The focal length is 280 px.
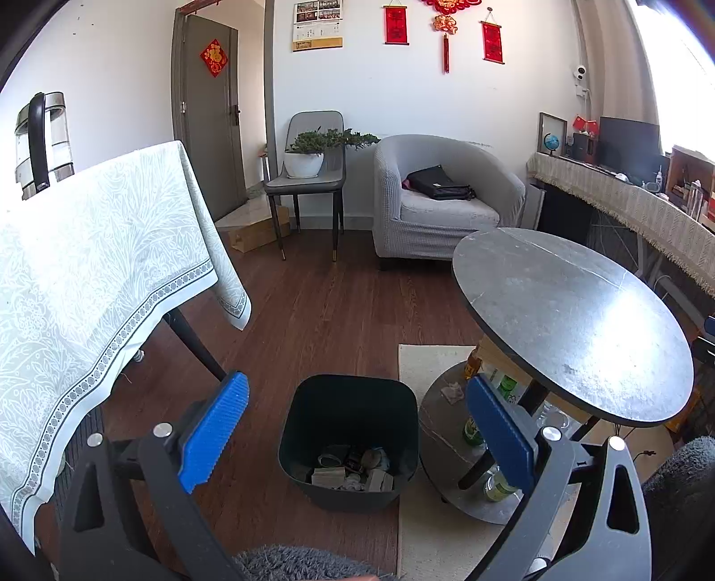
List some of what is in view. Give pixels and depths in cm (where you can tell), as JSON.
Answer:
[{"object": "crumpled scrap", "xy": [453, 391], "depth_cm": 63.4}, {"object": "cloth-covered table", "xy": [89, 277]}, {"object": "long sideboard", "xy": [633, 209]}, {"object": "black trash bin", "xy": [353, 402], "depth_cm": 54.5}, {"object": "plant", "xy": [313, 155], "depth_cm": 129.1}, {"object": "grey armchair", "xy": [443, 201], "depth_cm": 123.1}]

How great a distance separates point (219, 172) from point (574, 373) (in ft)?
9.017

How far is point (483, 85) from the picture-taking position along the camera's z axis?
120.4cm

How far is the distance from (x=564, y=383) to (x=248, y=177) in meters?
3.117

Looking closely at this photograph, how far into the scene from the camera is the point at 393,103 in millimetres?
1373

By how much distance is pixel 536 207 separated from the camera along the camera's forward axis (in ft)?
4.591

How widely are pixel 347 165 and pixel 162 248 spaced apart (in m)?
1.468

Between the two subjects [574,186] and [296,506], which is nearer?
[296,506]

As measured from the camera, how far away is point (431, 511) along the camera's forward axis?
485 mm

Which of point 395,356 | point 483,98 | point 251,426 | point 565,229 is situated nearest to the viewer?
point 251,426

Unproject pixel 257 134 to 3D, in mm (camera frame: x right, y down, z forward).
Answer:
(-1115, -1836, 2594)

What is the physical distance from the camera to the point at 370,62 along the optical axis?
122.4cm

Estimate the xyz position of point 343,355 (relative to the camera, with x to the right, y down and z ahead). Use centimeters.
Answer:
(-4.0, 20.6, 93.2)

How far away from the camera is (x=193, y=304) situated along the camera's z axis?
3.892 ft

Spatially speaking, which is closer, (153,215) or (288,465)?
(153,215)

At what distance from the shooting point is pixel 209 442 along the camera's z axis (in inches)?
2.99

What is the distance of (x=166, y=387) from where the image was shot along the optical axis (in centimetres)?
76.8

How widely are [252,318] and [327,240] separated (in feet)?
2.720
